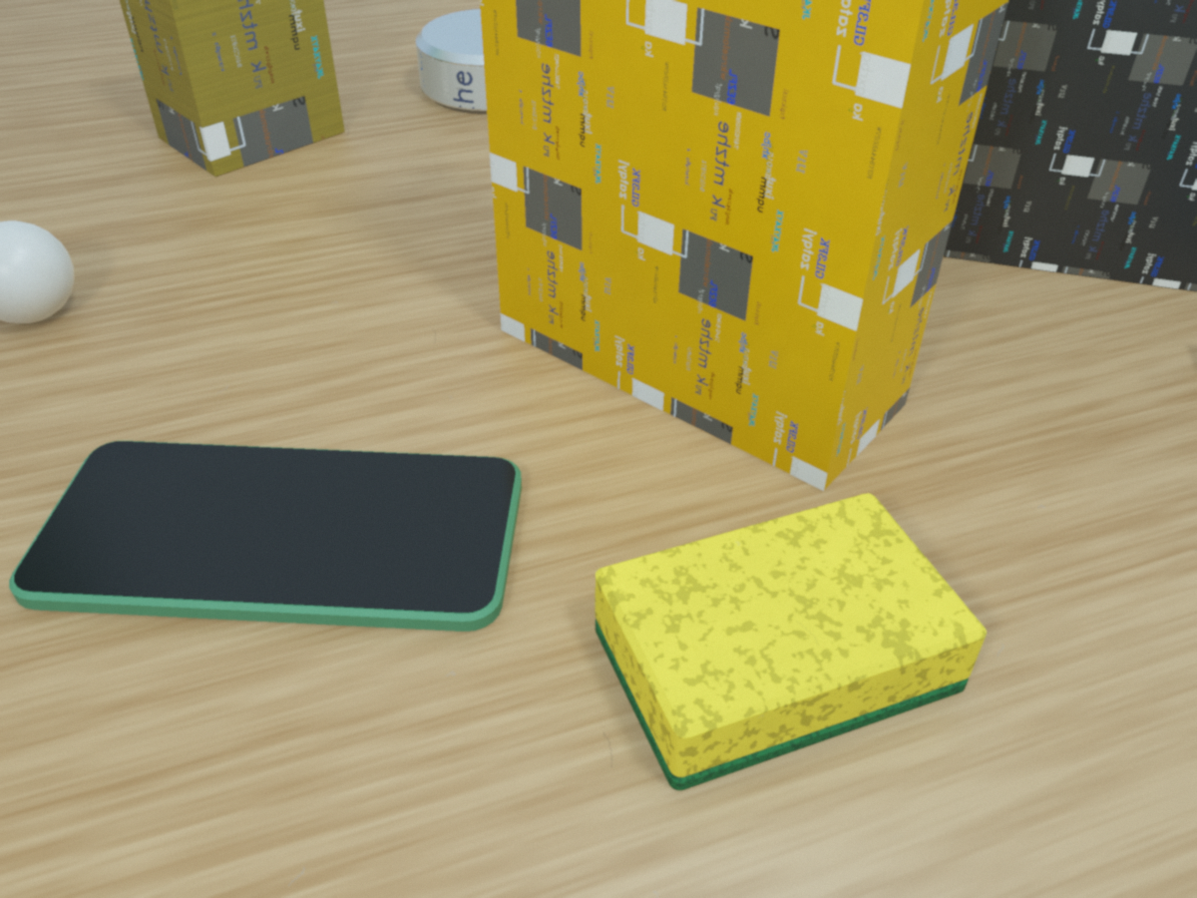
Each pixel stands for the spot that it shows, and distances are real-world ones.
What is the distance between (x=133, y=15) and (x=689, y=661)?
18.10 inches

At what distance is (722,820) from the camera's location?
28.2 cm

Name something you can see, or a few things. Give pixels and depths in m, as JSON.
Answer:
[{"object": "phone", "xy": [278, 537], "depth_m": 0.348}]

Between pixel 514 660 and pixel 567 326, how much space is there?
0.15m

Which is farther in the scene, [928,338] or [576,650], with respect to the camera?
[928,338]

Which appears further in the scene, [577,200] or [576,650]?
[577,200]

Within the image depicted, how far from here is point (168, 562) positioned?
340mm

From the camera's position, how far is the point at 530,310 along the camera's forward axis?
1.417ft

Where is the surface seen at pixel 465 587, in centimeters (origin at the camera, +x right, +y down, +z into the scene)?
(-4.2, 4.4, 33.2)

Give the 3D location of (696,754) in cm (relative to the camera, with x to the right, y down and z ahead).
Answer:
(2.6, 8.1, 27.7)

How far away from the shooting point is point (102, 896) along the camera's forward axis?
265mm

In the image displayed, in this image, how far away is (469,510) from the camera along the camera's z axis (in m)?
0.36

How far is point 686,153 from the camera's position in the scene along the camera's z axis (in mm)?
338

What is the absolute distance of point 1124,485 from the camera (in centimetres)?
38.2

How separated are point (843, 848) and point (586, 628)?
0.10 m

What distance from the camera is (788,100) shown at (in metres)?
0.30

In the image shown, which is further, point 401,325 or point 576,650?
point 401,325

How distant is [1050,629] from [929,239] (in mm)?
132
